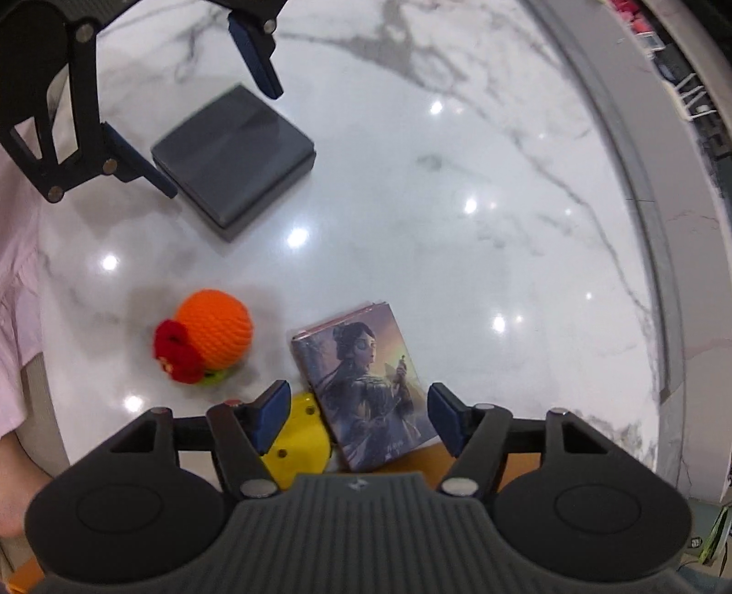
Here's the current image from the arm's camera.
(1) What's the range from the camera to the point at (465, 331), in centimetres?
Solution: That's 23.0 centimetres.
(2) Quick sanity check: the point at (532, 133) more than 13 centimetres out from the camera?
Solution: yes
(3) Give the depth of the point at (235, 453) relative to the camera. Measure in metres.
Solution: Estimated at 0.068 metres.
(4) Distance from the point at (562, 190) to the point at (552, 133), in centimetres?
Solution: They're about 6.9 centimetres apart.
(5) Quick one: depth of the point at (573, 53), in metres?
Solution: It's 0.312 metres away.
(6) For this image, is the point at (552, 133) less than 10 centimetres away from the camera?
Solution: no
